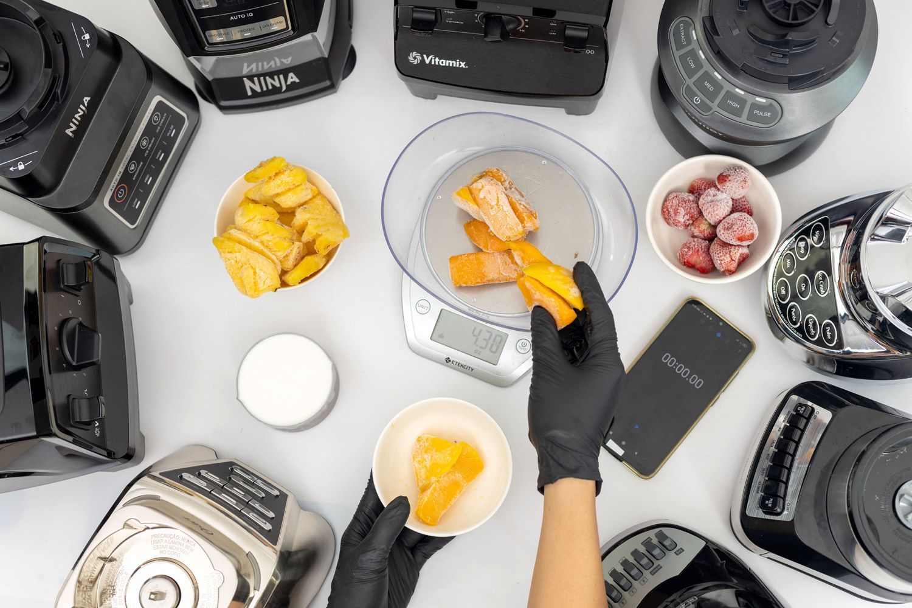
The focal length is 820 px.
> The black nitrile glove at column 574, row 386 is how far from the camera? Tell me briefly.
Along the camera's viewing axis, the black nitrile glove at column 574, row 386 is 654mm out.
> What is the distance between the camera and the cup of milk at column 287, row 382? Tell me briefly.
The z-distance from the camera to the cup of milk at column 287, row 382 is 720mm.
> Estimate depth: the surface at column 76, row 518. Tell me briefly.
The camera is separated from the surface at column 76, row 518 by 735mm.
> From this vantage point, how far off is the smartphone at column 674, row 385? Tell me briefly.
In camera coordinates, the smartphone at column 674, row 385 has a depth of 730mm.
